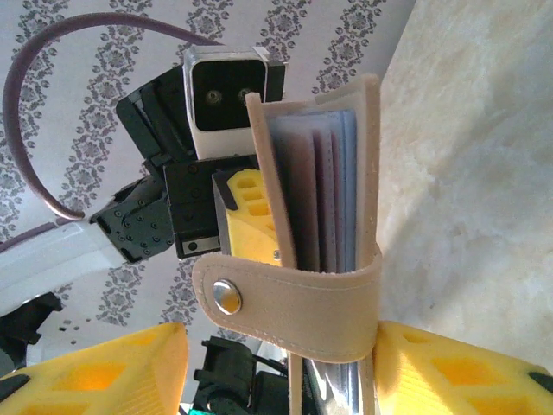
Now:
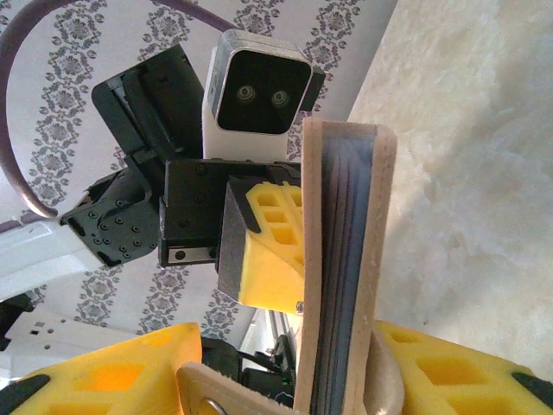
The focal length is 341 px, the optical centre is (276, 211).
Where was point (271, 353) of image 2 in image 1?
[284, 362]
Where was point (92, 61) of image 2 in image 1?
[125, 87]
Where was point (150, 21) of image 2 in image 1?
[179, 52]
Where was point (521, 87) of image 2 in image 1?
[510, 92]
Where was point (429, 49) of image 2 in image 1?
[431, 70]
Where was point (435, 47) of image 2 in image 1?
[436, 67]
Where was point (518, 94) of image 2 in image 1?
[507, 98]
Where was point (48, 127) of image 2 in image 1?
[82, 145]
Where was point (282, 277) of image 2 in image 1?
moved
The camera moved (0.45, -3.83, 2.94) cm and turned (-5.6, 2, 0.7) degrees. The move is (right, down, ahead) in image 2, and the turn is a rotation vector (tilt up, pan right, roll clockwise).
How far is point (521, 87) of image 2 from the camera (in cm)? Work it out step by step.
Match in image 1: (510, 92)
Lens distortion: small
Corrected for the turn = (510, 92) rotated by (5.6, -2, -0.7) degrees = (500, 54)
Disparity in y = 54 − 87 = -33 px
Pixels from centre = 54 − 211 = -157 px
Depth = (focal length × move down − pixels from centre × move ahead) ÷ disparity = (341 × (-3.83) − (-157) × 2.94) ÷ (-33) = (-1306.03 − (-461.58)) ÷ (-33) = -844.45 ÷ (-33) = 25.6 cm
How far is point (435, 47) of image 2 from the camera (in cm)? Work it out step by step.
Match in image 1: (436, 67)
Lens distortion: small
Corrected for the turn = (436, 67) rotated by (5.6, -2, -0.7) degrees = (427, 27)
Disparity in y = 27 − 47 = -20 px
Pixels from centre = 27 − 211 = -184 px
Depth = (focal length × move down − pixels from centre × move ahead) ÷ disparity = (341 × (-3.83) − (-184) × 2.94) ÷ (-20) = (-1306.03 − (-540.96)) ÷ (-20) = -765.07 ÷ (-20) = 38.3 cm
